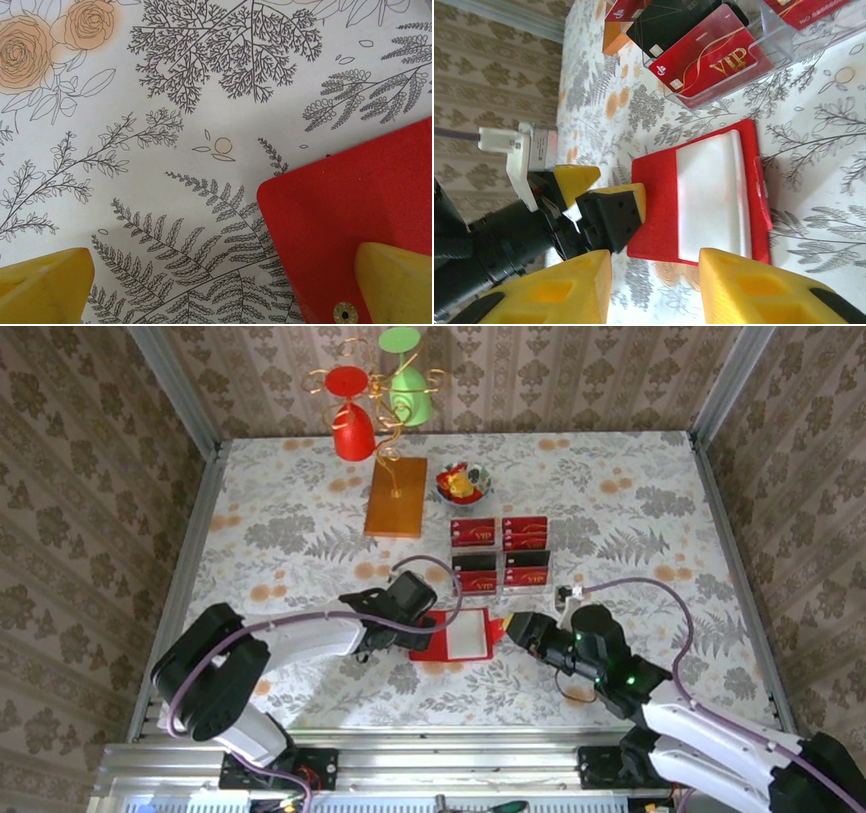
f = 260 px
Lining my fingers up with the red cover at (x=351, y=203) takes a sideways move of five centimetres right.
